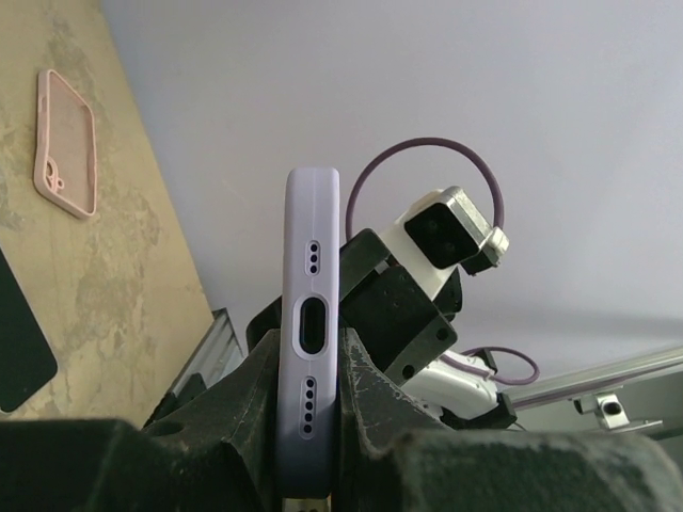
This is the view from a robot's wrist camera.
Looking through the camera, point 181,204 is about 76.2 centimeters away.
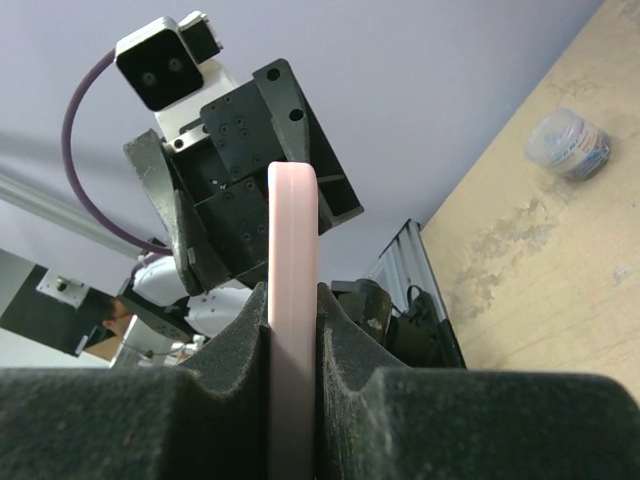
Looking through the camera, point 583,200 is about 44.5 centimeters away.
